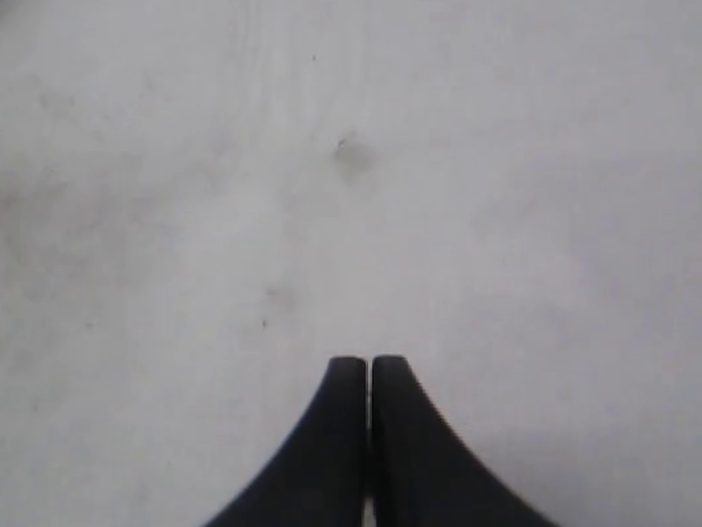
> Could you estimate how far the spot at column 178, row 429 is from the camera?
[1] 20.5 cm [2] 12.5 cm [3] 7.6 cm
1
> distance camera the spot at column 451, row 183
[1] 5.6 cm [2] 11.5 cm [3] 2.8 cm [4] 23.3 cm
4
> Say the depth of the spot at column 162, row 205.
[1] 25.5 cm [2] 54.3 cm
1
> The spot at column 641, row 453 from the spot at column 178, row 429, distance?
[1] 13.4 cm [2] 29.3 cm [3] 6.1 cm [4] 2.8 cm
1
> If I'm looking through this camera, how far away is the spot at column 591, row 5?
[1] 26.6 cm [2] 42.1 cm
1
